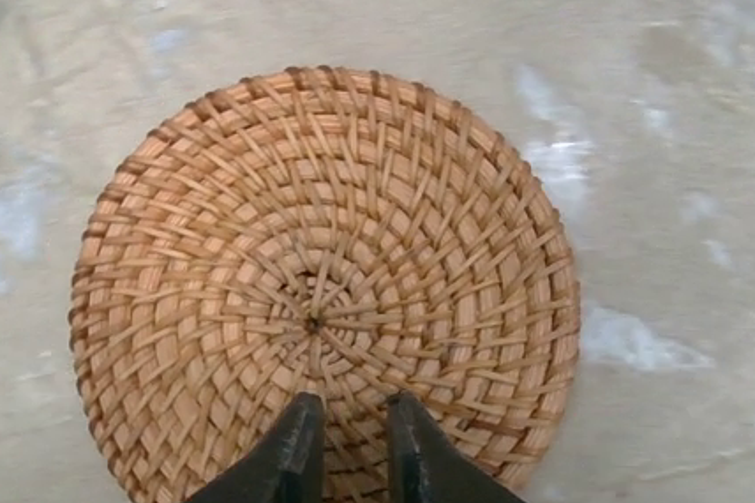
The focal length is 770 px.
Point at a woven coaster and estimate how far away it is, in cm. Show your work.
Location: (323, 255)
Edges: (84, 236), (567, 392)
Size in pixels = √((567 − 84)² + (392 − 236)²) = 508 px
True size ≈ 10.6 cm
Depth = focal length × true size ÷ size in pixels = 770 × 10.6 ÷ 508 = 16.1 cm
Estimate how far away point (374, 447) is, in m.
0.153
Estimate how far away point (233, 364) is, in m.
0.158
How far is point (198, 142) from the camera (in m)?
0.163
